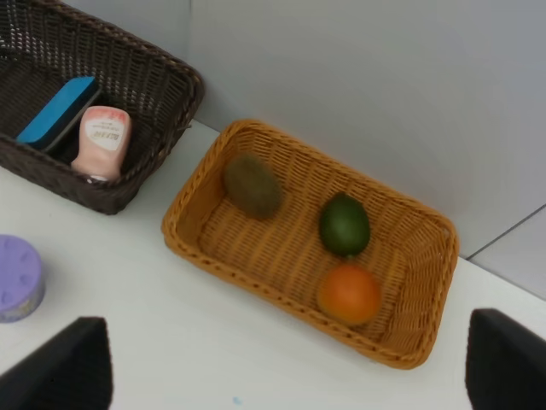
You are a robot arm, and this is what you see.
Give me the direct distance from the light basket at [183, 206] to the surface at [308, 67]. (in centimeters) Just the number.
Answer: 19.2
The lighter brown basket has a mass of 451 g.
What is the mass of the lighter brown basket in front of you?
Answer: The lighter brown basket has a mass of 451 g.
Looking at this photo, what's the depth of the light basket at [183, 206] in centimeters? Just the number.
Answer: 53.2
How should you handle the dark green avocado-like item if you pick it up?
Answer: Grip it gently to avoid bruising.
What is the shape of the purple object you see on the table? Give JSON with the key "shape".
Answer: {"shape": "round"}
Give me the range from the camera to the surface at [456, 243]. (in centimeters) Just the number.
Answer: 58.3
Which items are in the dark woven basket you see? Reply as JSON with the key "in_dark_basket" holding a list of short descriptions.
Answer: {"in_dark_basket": ["black and blue object", "pink bottle with a pale label"]}
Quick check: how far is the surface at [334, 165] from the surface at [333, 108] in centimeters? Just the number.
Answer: 7.5
